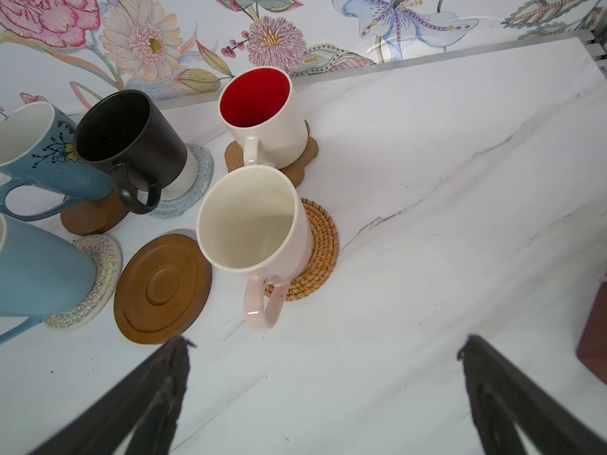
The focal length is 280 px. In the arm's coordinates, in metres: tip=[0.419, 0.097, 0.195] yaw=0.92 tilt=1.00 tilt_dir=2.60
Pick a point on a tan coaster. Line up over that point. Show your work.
Tan coaster: pixel (231, 157)
Going straight down, the gripper lands at: (359, 364)
Offset right in the picture ≈ -0.156 m
Offset up in the picture ≈ 0.223 m
Picture right, in the arm's axes = (cos(yaw), sin(yaw)) = (cos(0.92), sin(0.92)) = (0.606, 0.796)
Picture up, in the arm's axes = (-sin(yaw), cos(yaw)) = (-0.796, 0.606)
Move = offset right × picture right + offset up × picture up = -0.156 × (0.606, 0.796) + 0.223 × (-0.796, 0.606) = (-0.272, 0.011) m
Goal = tip + move = (0.419, 0.097) + (-0.272, 0.011) = (0.147, 0.108) m
Distance to move = √((-0.272)² + 0.011²) = 0.272 m
Already lined up (within 0.02 m)? 0.272 ≥ 0.02, so no
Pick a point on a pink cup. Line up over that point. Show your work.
Pink cup: pixel (248, 215)
Going straight down, the gripper lands at: (359, 364)
Offset right in the picture ≈ -0.095 m
Offset up in the picture ≈ 0.114 m
Picture right, in the arm's axes = (cos(yaw), sin(yaw)) = (cos(0.92), sin(0.92)) = (0.606, 0.796)
Picture up, in the arm's axes = (-sin(yaw), cos(yaw)) = (-0.796, 0.606)
Move = offset right × picture right + offset up × picture up = -0.095 × (0.606, 0.796) + 0.114 × (-0.796, 0.606) = (-0.148, -0.007) m
Goal = tip + move = (0.419, 0.097) + (-0.148, -0.007) = (0.271, 0.090) m
Distance to move = √((-0.148)² + (-0.007)²) = 0.148 m
Already lined up (within 0.02 m)? 0.148 ≥ 0.02, so no
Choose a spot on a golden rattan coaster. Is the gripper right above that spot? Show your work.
Golden rattan coaster: pixel (306, 283)
Going straight down, the gripper lands at: (359, 364)
Offset right in the picture ≈ -0.049 m
Offset up in the picture ≈ 0.067 m
Picture right, in the arm's axes = (cos(yaw), sin(yaw)) = (cos(0.92), sin(0.92)) = (0.606, 0.796)
Picture up, in the arm's axes = (-sin(yaw), cos(yaw)) = (-0.796, 0.606)
Move = offset right × picture right + offset up × picture up = -0.049 × (0.606, 0.796) + 0.067 × (-0.796, 0.606) = (-0.083, 0.002) m
Goal = tip + move = (0.419, 0.097) + (-0.083, 0.002) = (0.336, 0.099) m
Distance to move = √((-0.083)² + 0.002²) = 0.083 m
Lined up (within 0.02 m)? 0.083 ≥ 0.02, so no
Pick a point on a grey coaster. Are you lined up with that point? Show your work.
Grey coaster: pixel (171, 207)
Going straight down, the gripper lands at: (359, 364)
Offset right in the picture ≈ -0.229 m
Offset up in the picture ≈ 0.162 m
Picture right, in the arm's axes = (cos(yaw), sin(yaw)) = (cos(0.92), sin(0.92)) = (0.606, 0.796)
Picture up, in the arm's axes = (-sin(yaw), cos(yaw)) = (-0.796, 0.606)
Move = offset right × picture right + offset up × picture up = -0.229 × (0.606, 0.796) + 0.162 × (-0.796, 0.606) = (-0.268, -0.084) m
Goal = tip + move = (0.419, 0.097) + (-0.268, -0.084) = (0.151, 0.013) m
Distance to move = √((-0.268)² + (-0.084)²) = 0.281 m
Lined up (within 0.02 m)? 0.281 ≥ 0.02, so no
